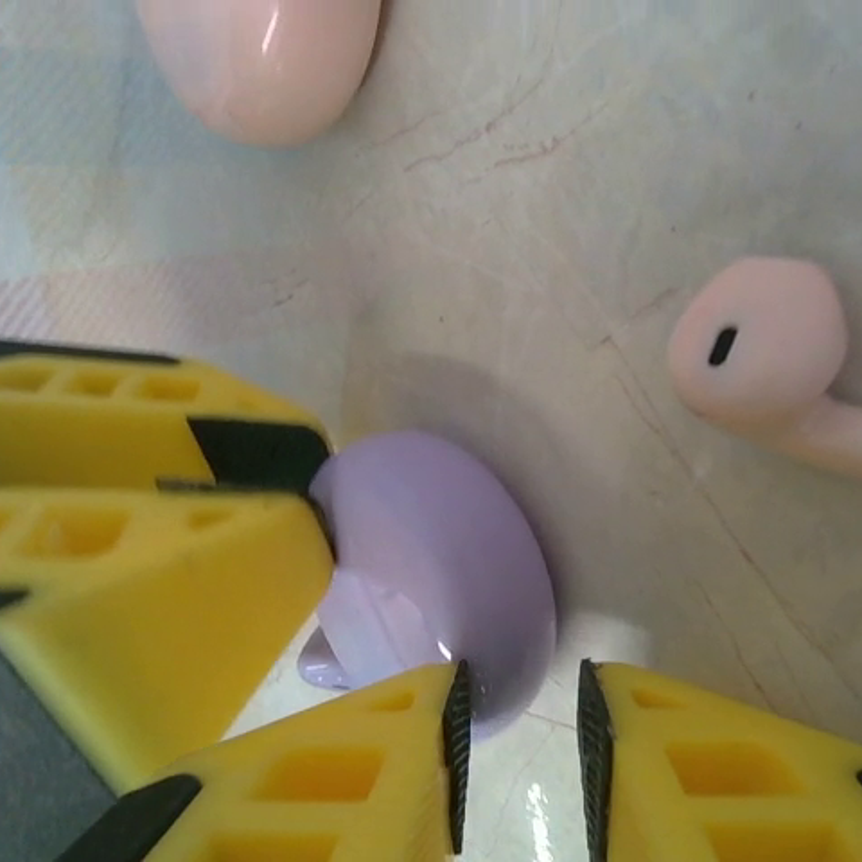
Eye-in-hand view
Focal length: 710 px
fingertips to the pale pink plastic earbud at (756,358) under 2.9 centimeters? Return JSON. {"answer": false}
